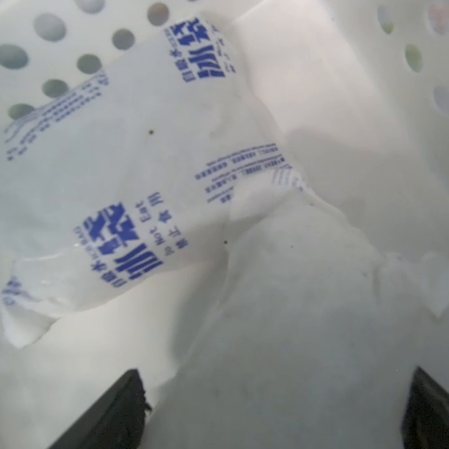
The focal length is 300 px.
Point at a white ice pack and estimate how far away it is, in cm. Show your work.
Location: (110, 186)
Edge pixels: (68, 91), (161, 271)
Span in pixels = √((161 - 68)² + (271 - 91)²) = 203 px
Real span ≈ 6.4 cm
Depth = focal length × real span / span in pixels = 300 × 6.4 / 203 = 9.5 cm
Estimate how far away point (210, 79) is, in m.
0.097
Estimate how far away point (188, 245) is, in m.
0.088
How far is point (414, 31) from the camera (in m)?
0.090
